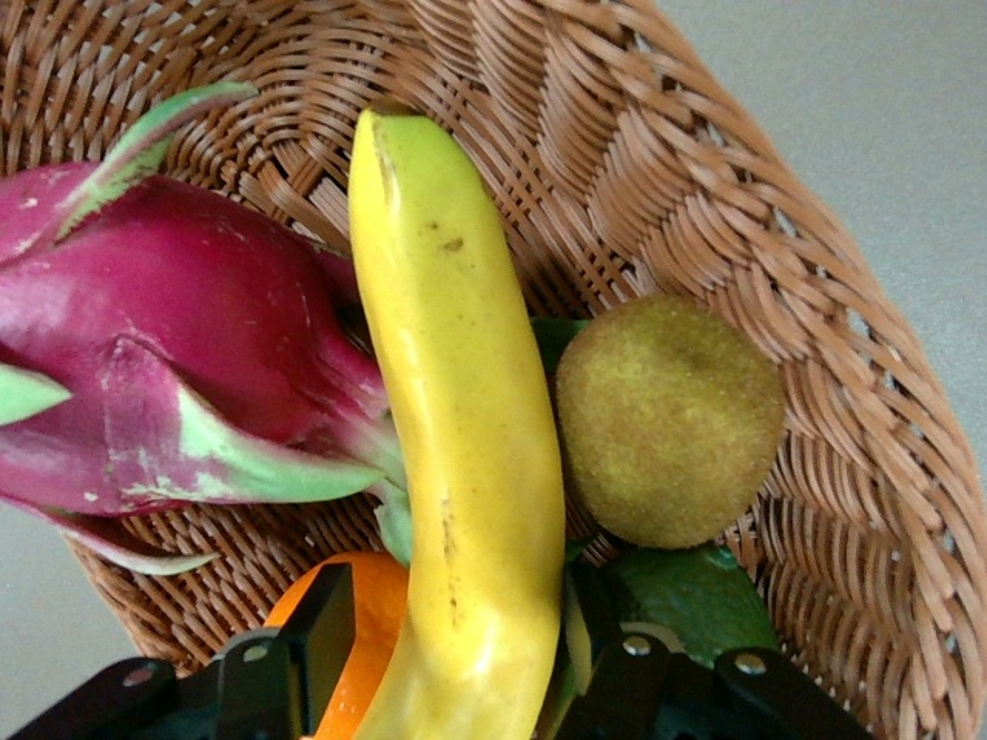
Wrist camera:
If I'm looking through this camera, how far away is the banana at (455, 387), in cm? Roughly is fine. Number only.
13
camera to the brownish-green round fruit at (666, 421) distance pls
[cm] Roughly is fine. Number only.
13
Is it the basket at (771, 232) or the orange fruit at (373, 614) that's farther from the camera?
orange fruit
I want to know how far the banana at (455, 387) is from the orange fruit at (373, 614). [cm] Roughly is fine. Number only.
9
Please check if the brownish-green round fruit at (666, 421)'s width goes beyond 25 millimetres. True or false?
True
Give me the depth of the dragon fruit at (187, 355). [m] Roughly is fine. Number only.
0.14
